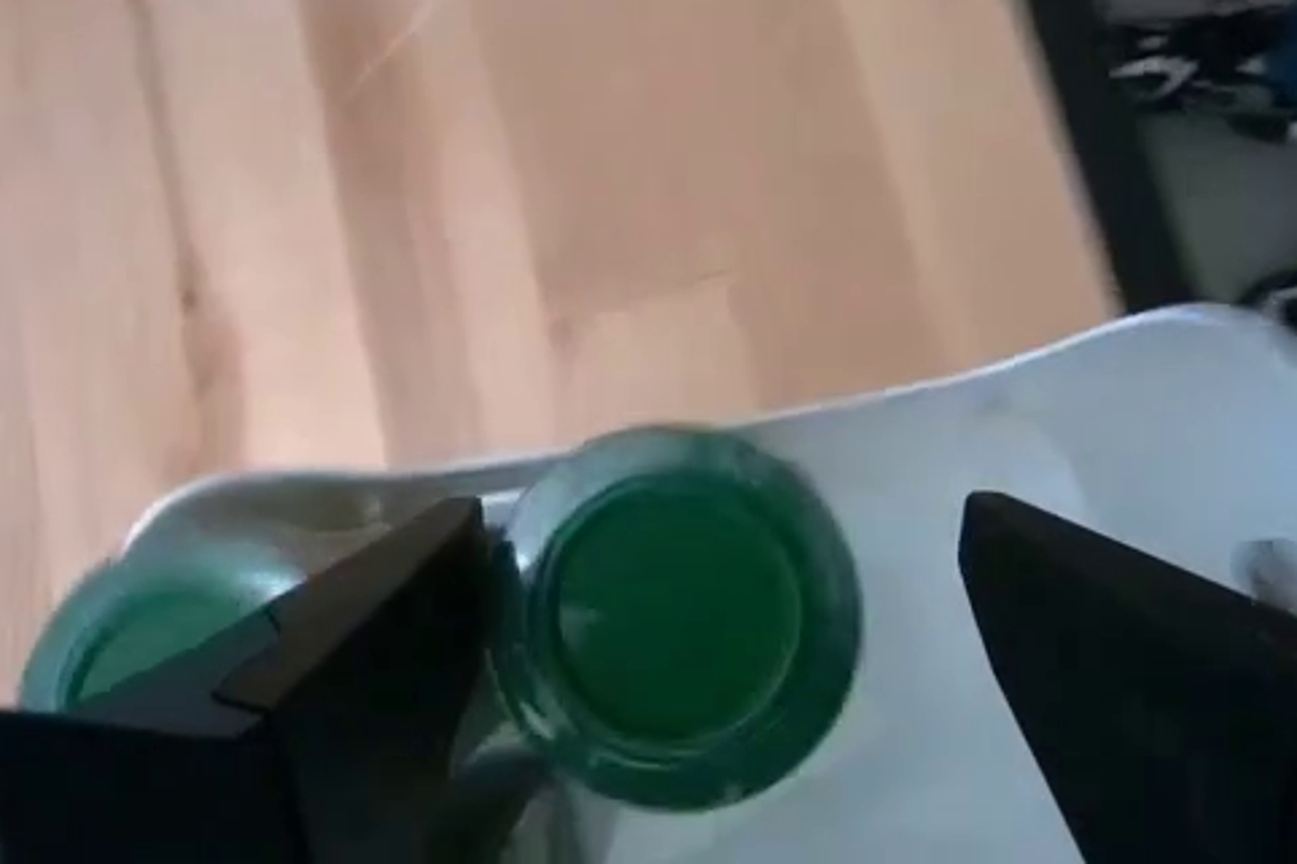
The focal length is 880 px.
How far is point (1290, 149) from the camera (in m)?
1.028
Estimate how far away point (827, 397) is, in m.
0.216
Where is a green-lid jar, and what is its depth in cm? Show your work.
Location: (676, 609)
Endpoints: (646, 809), (709, 429)
Span in pixels = sqrt((709 - 646)**2 + (809 - 429)**2) = 385 px
Actual span ~ 4.2 cm
Distance from the camera = focal length * actual span / span in pixels = 880 * 4.2 / 385 = 9.6 cm
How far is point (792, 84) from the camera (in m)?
0.226
